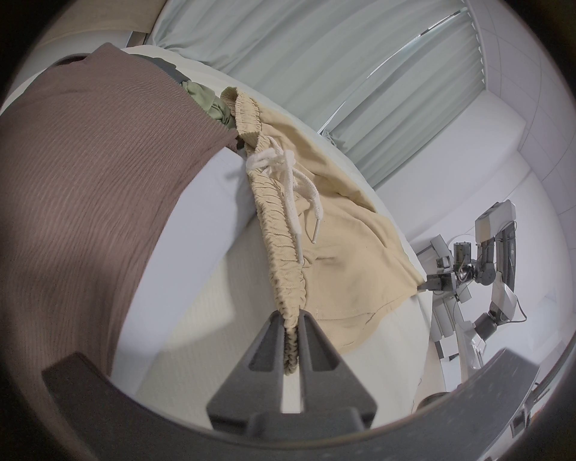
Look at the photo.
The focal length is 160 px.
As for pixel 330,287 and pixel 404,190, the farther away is pixel 404,190.
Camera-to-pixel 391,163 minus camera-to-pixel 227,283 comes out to 1.57m.
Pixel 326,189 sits 0.23m from the camera.
